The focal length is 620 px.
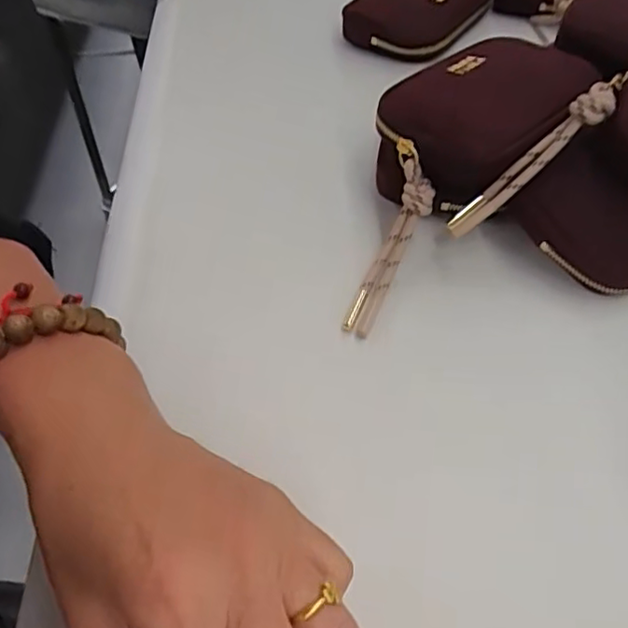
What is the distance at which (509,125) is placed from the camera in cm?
32.2

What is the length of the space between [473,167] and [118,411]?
0.705 ft

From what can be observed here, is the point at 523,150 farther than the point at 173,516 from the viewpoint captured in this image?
Yes

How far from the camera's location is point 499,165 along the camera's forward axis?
0.316 meters

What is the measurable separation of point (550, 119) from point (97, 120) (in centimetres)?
152.4

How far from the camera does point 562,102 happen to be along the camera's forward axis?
31.4 centimetres

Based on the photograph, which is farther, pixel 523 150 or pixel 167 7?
pixel 167 7

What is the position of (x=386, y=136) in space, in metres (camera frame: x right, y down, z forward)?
(0.038, -0.093, 0.328)

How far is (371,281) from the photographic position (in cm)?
31.8

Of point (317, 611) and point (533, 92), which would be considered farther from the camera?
point (533, 92)

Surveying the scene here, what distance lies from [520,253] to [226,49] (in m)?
0.639

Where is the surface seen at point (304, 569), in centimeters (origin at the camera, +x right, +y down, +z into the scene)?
(-0.3, 7.9, 18.8)

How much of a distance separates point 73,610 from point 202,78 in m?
0.802

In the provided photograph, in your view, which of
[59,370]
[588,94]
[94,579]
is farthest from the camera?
[588,94]

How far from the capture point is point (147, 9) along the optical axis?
3.344 ft

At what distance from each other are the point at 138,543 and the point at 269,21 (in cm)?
70.2

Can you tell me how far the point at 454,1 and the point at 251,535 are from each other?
41.6 cm

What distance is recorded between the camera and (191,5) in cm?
80.6

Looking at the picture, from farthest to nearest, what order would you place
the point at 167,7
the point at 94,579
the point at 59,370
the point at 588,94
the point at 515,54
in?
the point at 167,7
the point at 515,54
the point at 588,94
the point at 59,370
the point at 94,579

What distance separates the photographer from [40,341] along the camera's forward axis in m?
0.220

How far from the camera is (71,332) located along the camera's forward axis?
8.99 inches

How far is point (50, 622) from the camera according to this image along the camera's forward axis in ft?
0.802

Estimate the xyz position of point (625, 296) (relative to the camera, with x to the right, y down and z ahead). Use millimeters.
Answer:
(150, -8, 300)
